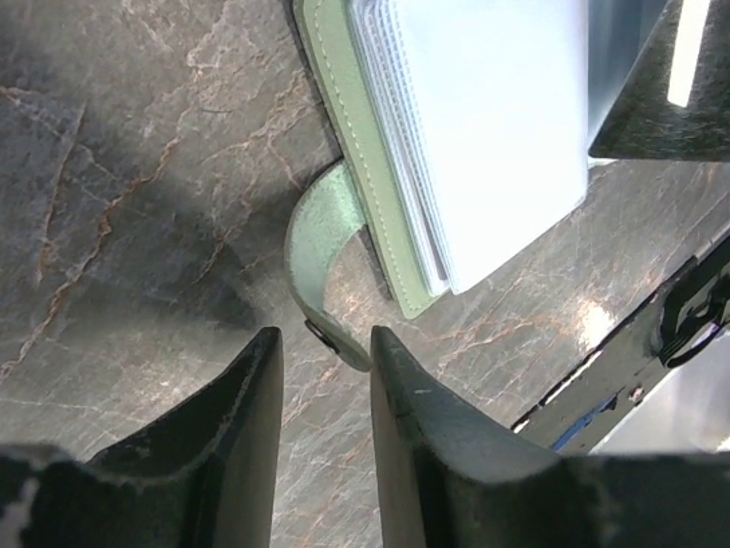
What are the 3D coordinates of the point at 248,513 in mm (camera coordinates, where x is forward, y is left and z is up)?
(84, 17, -35)

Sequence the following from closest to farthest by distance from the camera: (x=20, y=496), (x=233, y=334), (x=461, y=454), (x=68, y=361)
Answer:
(x=20, y=496) → (x=461, y=454) → (x=68, y=361) → (x=233, y=334)

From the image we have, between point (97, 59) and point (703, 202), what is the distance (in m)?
0.292

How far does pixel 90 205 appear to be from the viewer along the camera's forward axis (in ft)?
0.350

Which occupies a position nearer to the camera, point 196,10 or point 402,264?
point 196,10

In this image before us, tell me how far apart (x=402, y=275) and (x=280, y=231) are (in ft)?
0.135

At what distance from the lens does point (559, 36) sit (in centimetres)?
14.4

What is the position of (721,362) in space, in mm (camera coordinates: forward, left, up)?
(500, -297, -74)

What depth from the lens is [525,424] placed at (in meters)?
0.307

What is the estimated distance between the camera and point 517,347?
0.831 feet

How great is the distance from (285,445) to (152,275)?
0.087m

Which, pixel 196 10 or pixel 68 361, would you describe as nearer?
pixel 196 10

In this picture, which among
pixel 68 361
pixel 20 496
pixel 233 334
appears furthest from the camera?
pixel 233 334

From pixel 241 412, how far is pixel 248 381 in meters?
0.013

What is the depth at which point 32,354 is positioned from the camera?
116mm

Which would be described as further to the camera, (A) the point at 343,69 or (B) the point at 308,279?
(B) the point at 308,279

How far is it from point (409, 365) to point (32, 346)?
0.077 m

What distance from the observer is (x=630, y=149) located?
0.569 feet

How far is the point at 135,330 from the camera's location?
12.8 cm

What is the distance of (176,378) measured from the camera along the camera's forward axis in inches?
5.63

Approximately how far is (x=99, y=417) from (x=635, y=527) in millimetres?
131

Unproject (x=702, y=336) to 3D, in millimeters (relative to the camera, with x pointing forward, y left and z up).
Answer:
(380, -214, -40)

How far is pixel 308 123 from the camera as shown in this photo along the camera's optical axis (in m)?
0.127
